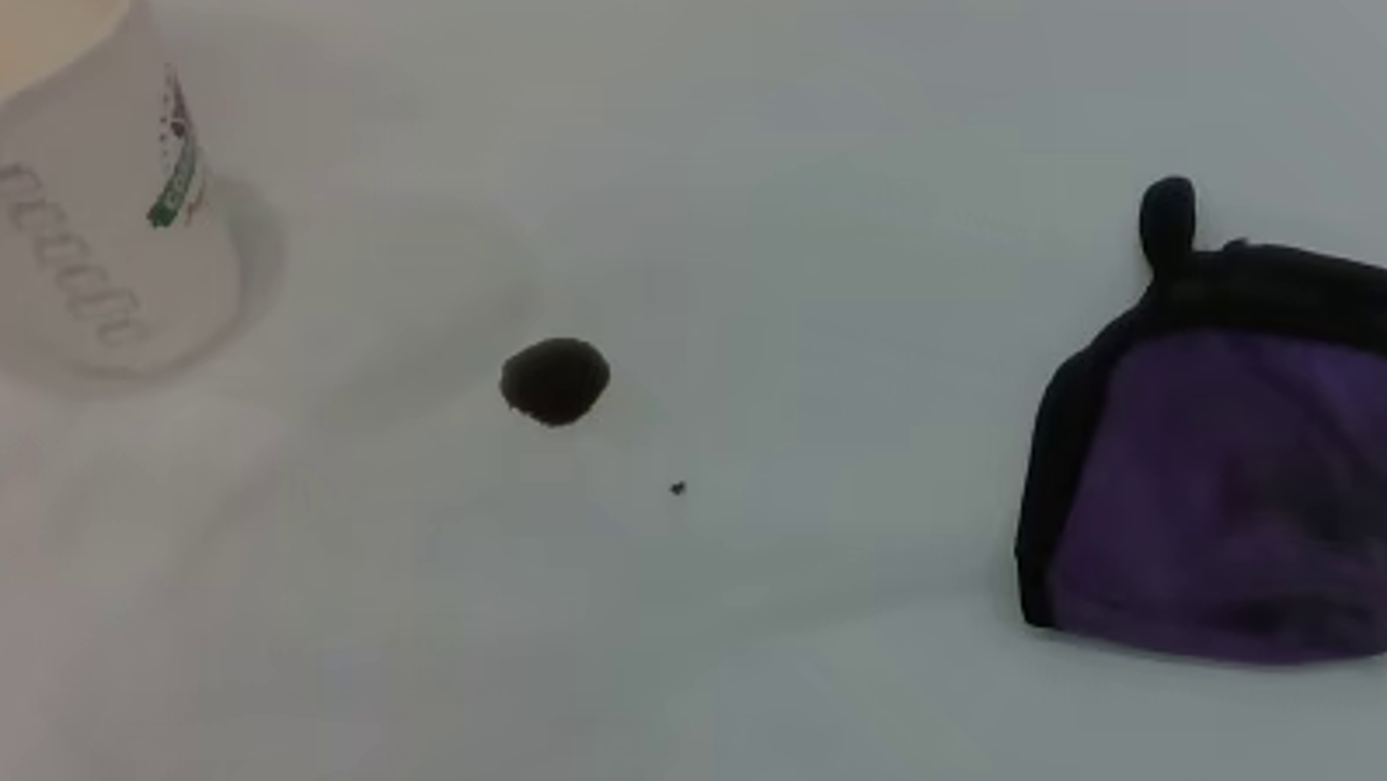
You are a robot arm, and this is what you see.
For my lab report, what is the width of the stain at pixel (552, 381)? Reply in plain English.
My estimate is 31 mm.
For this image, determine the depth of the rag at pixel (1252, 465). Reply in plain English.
It's roughly 562 mm from the lens.
